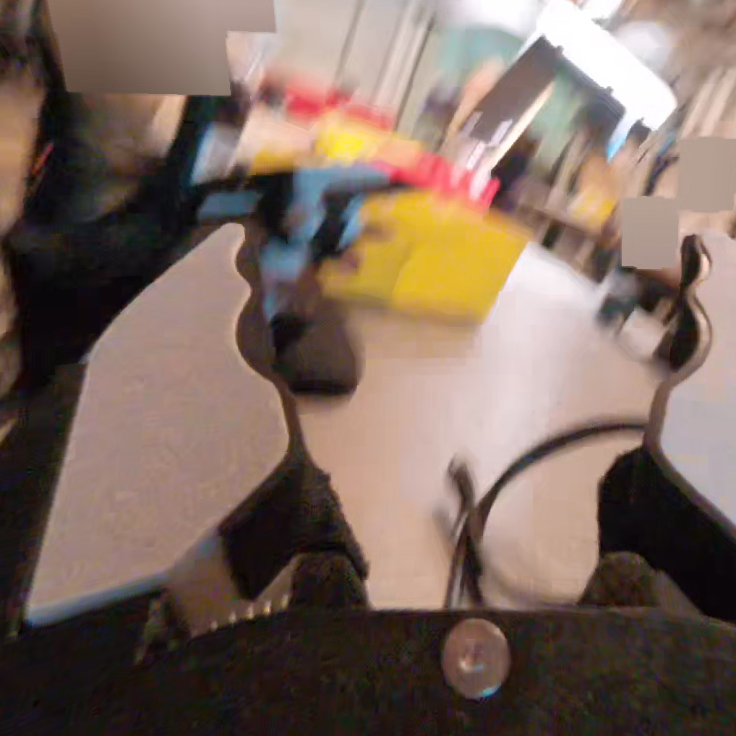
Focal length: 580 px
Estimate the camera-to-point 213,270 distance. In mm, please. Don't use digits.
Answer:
One hundred ten millimetres.
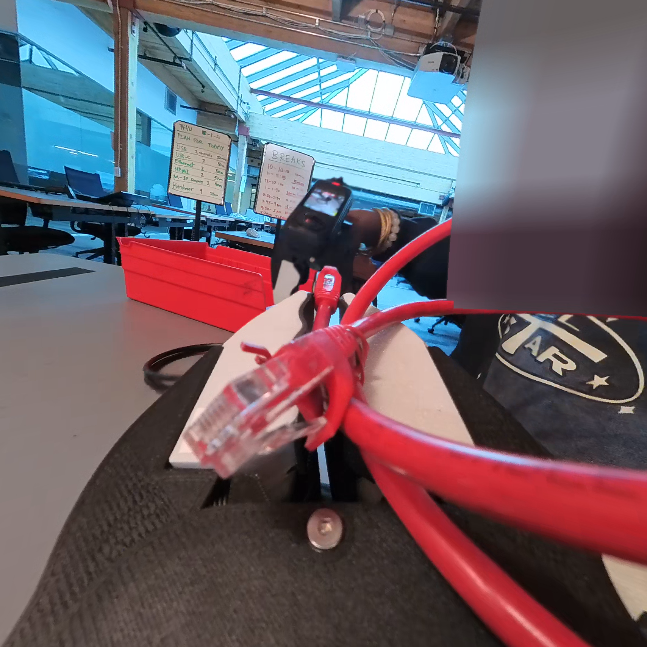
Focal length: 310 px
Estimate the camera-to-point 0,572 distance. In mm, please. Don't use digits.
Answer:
One hundred forty-four millimetres.
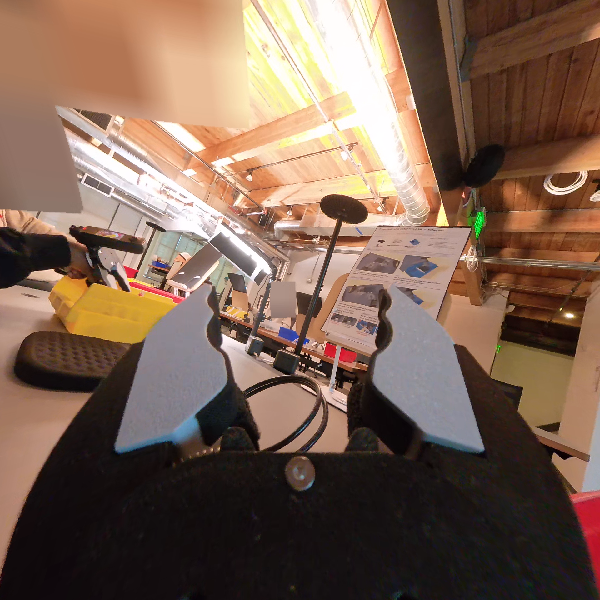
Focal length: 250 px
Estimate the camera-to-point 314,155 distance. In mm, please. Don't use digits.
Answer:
Three thousand eight hundred sixty-eight millimetres.
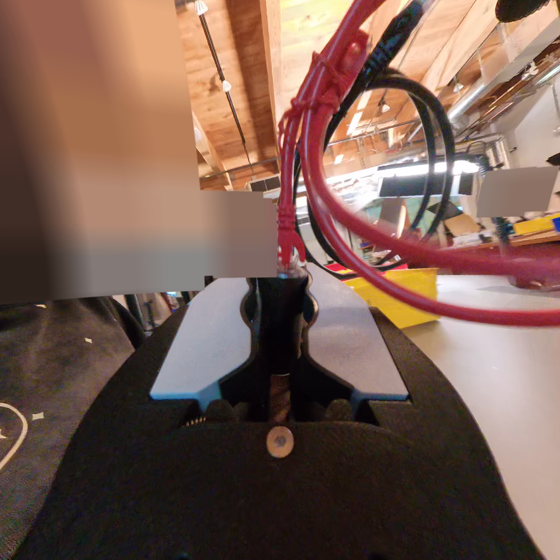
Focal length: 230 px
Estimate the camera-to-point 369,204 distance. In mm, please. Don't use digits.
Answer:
Four thousand seven hundred one millimetres.
